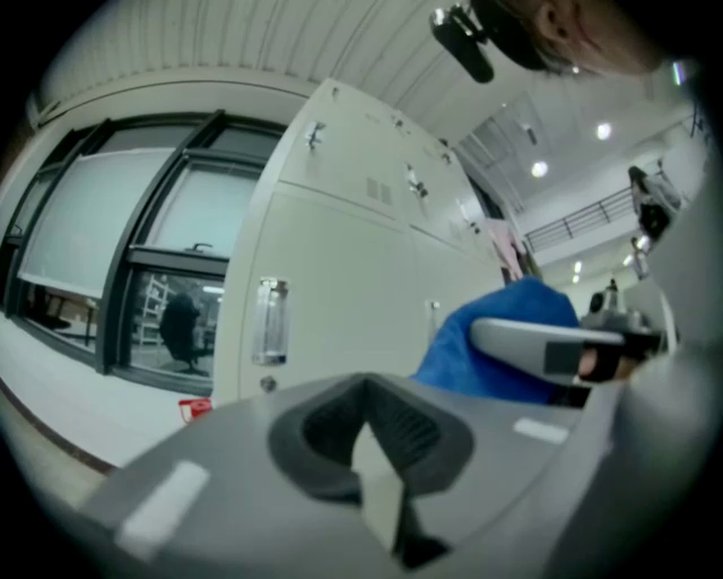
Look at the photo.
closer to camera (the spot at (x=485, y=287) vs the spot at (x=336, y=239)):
the spot at (x=336, y=239)
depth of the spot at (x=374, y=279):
290 mm
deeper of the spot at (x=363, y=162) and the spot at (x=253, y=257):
the spot at (x=363, y=162)
